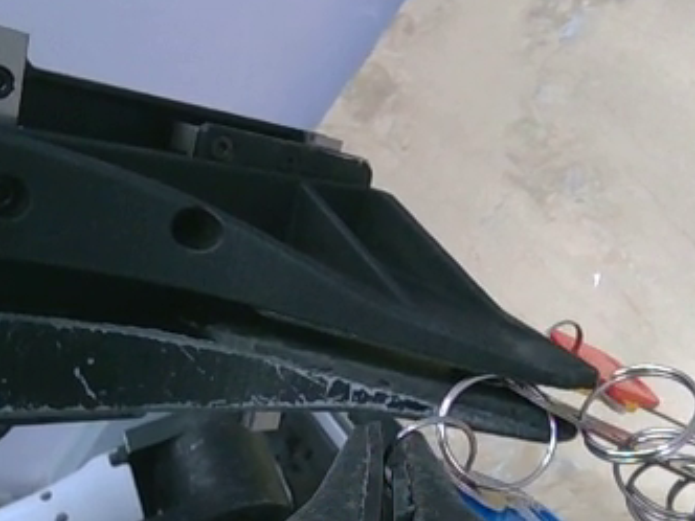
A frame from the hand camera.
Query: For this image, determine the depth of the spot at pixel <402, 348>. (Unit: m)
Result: Maybe 0.156 metres.
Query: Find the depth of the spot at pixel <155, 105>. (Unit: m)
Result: The camera is 0.190 metres from the spot at pixel <155, 105>.
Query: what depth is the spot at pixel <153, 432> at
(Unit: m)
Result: Around 0.411 metres.
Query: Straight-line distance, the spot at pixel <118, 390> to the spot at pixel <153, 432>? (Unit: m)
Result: 0.262 metres
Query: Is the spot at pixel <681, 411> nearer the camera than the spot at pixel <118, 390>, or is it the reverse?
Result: The spot at pixel <118, 390> is in front.
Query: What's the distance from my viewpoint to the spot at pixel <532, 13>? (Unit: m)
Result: The camera is 0.559 metres from the spot at pixel <532, 13>.
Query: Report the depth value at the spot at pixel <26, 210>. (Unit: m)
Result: Roughly 0.150 metres from the viewpoint.
